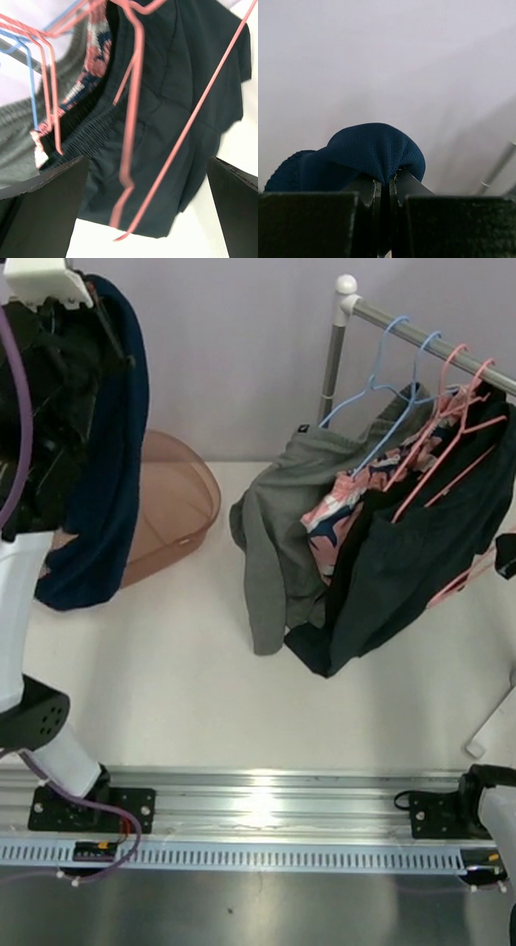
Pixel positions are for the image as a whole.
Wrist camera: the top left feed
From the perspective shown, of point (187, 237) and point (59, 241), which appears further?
point (187, 237)

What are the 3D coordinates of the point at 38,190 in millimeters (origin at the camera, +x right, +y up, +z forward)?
(-34, -23, 83)

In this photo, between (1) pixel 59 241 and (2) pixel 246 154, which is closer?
(1) pixel 59 241

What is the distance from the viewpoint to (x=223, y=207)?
11.2 cm

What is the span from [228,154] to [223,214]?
378 millimetres

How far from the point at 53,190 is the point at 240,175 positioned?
86 mm

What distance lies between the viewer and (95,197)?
0.34 metres

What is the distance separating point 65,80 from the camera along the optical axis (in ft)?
1.21

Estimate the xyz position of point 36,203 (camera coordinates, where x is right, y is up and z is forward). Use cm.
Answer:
(-3.5, -2.8, 8.2)

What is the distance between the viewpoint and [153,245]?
0.51m

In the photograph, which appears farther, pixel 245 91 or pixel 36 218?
pixel 245 91

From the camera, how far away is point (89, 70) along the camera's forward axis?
33.6cm

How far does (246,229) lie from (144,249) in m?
0.51

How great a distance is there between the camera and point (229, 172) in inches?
4.09

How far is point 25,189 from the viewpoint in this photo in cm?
8.1

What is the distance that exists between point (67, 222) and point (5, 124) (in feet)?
1.17

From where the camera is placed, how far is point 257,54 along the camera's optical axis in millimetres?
464
